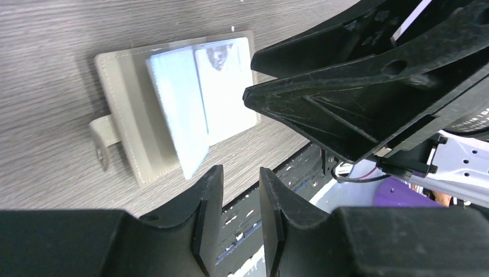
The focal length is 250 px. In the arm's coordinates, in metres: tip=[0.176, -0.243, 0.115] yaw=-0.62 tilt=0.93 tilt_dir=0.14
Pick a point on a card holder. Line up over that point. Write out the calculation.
Card holder: at (135, 126)
Spot straight below the gripper: (181, 145)
Offset right in the image ~ -0.022 m
Offset up in the image ~ 0.013 m
Image right, in the arm's axes = (cos(yaw), sin(yaw)) = (cos(-0.62), sin(-0.62)) = (0.814, -0.581)
Image up, in the arm's axes = (-sin(yaw), cos(yaw)) = (0.581, 0.814)
Move = offset right * image right + offset up * image up = -0.022 * (0.814, -0.581) + 0.013 * (0.581, 0.814) = (-0.010, 0.023) m
New position = tip + move = (0.176, -0.243) + (-0.010, 0.023) = (0.166, -0.220) m
Distance to move = sqrt((-0.010)**2 + 0.023**2) = 0.025 m
Lined up before the move (within 0.02 m)? 0.025 >= 0.02, so no
